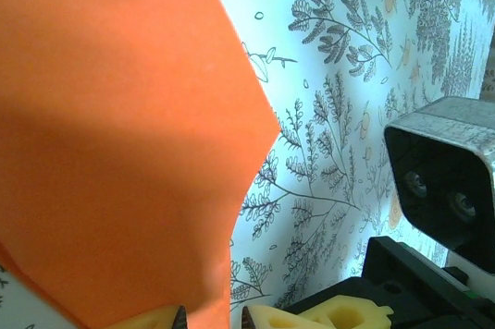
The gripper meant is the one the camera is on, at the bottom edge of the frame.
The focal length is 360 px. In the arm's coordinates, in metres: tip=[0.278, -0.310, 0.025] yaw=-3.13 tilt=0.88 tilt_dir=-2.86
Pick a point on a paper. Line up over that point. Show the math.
Paper: pixel (92, 133)
Where the gripper would land: (194, 311)
Error right in the image ≈ -0.024 m
Error up in the image ≈ 0.050 m
Image right, in the arm's axes = (cos(yaw), sin(yaw)) = (cos(-3.13), sin(-3.13)) = (-1.000, -0.012)
Image up, in the arm's axes = (-sin(yaw), cos(yaw)) = (0.012, -1.000)
Move = error right × image right + error up × image up = -0.024 × (-1.000, -0.012) + 0.050 × (0.012, -1.000) = (0.025, -0.050) m
Target = tip + move = (0.278, -0.310) + (0.025, -0.050) = (0.303, -0.360) m
Distance to move = √(0.025² + (-0.050)²) = 0.056 m
Lined up before the move (within 0.02 m)? 0.056 ≥ 0.02, so no
